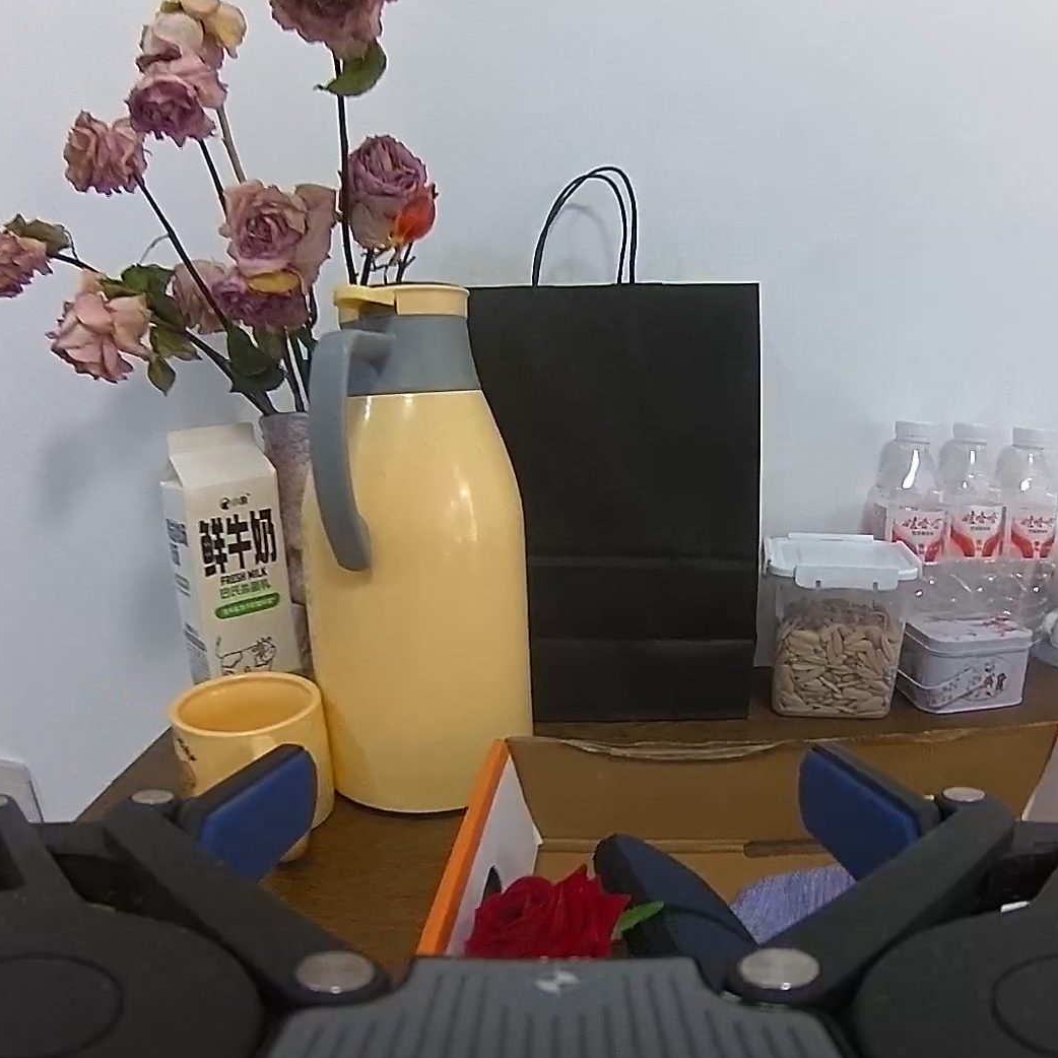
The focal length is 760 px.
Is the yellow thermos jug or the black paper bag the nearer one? The closer one is the yellow thermos jug.
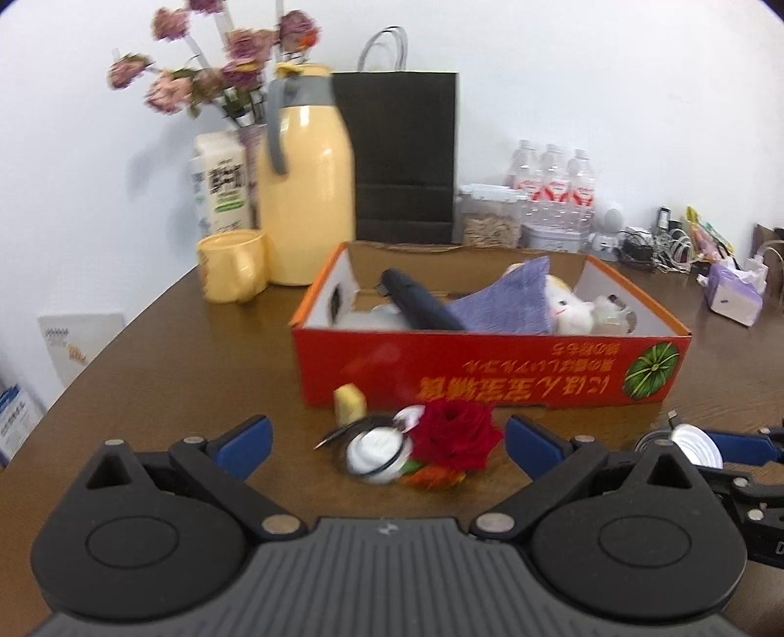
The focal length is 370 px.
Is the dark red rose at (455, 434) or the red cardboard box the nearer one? The closer one is the dark red rose.
